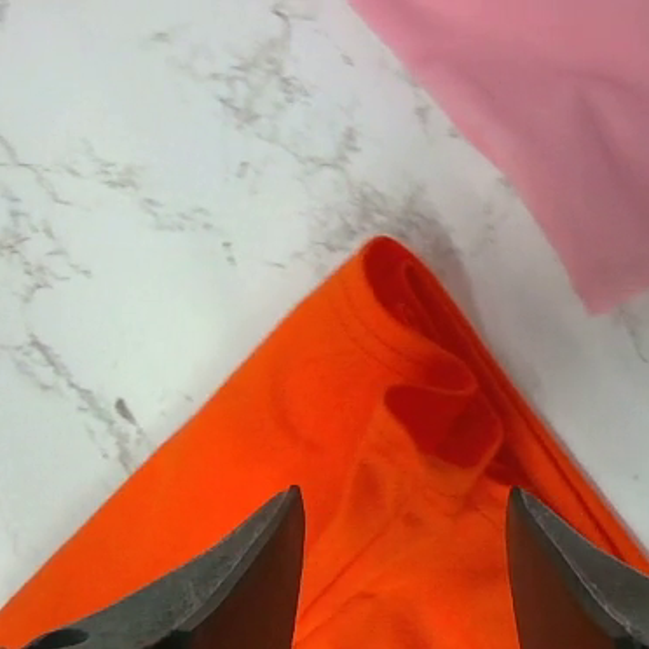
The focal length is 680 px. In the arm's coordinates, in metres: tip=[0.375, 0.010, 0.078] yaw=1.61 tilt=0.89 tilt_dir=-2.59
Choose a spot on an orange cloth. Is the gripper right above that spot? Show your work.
Orange cloth: pixel (374, 405)
Spot straight below the gripper: (495, 473)
Gap right in the picture ≈ -0.037 m
Gap up in the picture ≈ 0.016 m
Picture right, in the arm's axes = (cos(yaw), sin(yaw)) = (cos(1.61), sin(1.61)) = (-0.039, 0.999)
Picture up, in the arm's axes = (-sin(yaw), cos(yaw)) = (-0.999, -0.039)
Move = gap right · picture right + gap up · picture up = -0.037 · (-0.039, 0.999) + 0.016 · (-0.999, -0.039) = (-0.015, -0.038) m
Goal = tip + move = (0.375, 0.010) + (-0.015, -0.038) = (0.360, -0.028) m
Distance to move = √((-0.015)² + (-0.038)²) = 0.041 m
Lined up (within 0.02 m)? 0.041 ≥ 0.02, so no
